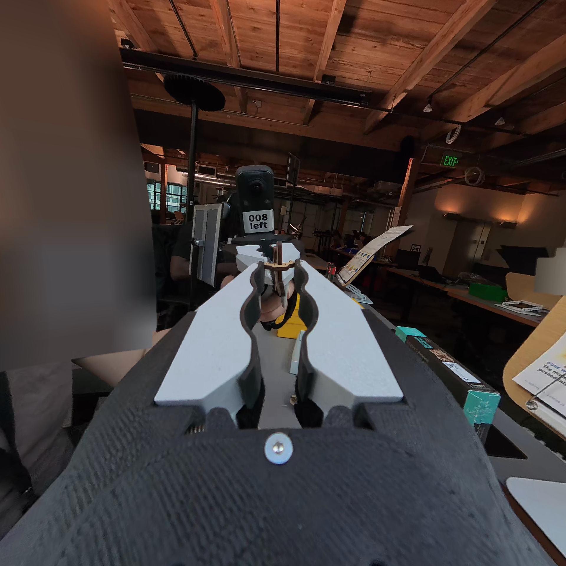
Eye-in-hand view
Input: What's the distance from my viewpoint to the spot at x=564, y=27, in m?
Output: 2.44 meters
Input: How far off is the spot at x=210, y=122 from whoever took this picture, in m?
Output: 4.74 meters
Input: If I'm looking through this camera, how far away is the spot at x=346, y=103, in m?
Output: 3.52 meters
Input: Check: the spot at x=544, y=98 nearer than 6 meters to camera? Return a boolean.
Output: true
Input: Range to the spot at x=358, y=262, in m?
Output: 1.35 meters
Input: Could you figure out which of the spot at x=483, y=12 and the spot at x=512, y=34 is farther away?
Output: the spot at x=512, y=34
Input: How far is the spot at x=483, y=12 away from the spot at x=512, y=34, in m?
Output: 0.92 meters
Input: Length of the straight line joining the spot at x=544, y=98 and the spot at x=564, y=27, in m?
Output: 1.42 meters
